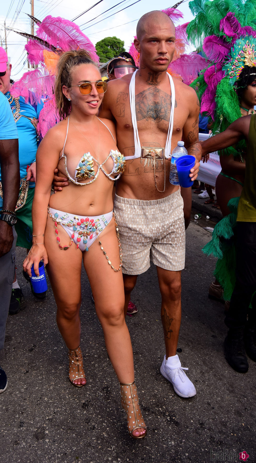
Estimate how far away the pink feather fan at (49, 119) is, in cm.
297.5
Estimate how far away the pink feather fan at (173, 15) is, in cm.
296.9
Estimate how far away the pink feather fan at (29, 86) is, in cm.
272.3
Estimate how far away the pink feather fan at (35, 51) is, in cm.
259.0
